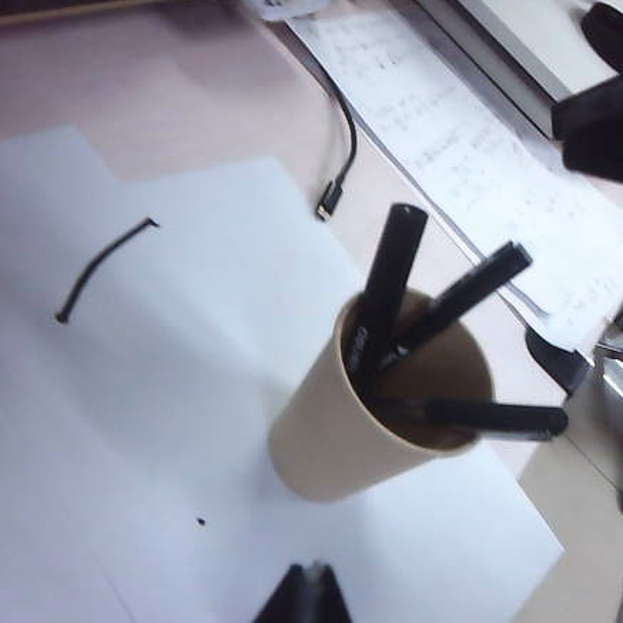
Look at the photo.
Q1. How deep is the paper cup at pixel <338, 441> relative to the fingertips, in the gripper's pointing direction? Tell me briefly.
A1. I'd say 0.138 m.

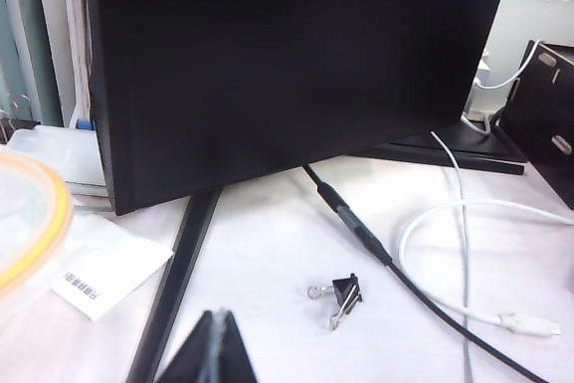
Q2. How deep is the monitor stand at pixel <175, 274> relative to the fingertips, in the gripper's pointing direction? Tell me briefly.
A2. I'd say 0.168 m.

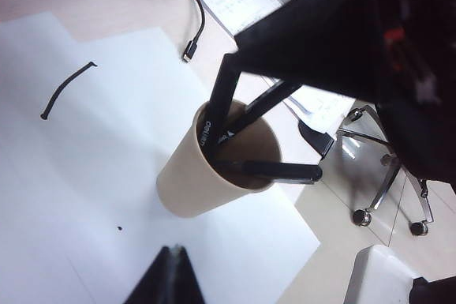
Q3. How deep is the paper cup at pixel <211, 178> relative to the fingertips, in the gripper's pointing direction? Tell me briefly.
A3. I'd say 0.124 m.

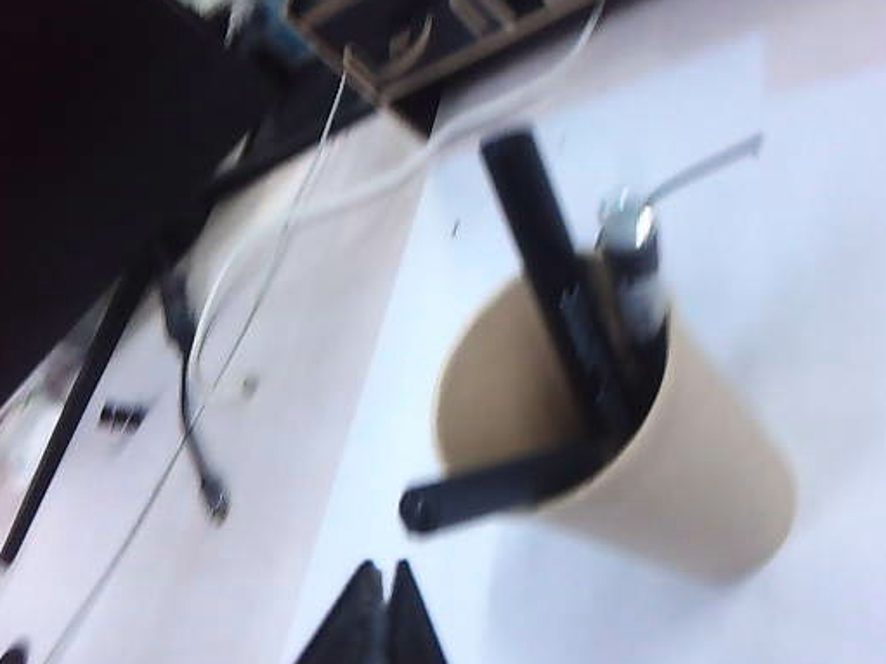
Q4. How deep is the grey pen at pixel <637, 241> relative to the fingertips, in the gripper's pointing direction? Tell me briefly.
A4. I'd say 0.073 m.

